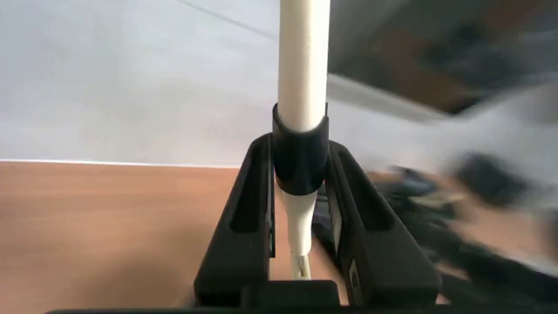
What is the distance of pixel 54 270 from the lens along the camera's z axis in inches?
17.13

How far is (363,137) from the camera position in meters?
1.141

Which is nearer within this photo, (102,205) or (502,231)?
(102,205)

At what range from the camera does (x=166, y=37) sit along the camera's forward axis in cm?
55.3

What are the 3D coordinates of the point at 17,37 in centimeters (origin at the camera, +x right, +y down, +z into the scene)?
(-41.2, -19.3, 44.6)

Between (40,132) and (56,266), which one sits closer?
(56,266)

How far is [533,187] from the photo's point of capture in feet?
4.781

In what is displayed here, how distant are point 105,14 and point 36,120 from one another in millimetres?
251

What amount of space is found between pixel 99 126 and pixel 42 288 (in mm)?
331

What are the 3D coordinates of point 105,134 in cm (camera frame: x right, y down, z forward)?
(-38.5, -5.5, 63.0)

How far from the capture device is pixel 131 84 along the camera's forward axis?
0.581 m

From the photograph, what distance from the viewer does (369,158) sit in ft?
4.166

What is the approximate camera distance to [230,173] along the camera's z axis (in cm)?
85.3

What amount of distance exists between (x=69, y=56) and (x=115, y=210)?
0.976ft

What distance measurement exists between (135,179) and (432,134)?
1128 millimetres

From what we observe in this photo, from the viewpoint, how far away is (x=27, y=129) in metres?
0.543

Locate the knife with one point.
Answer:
[302,78]
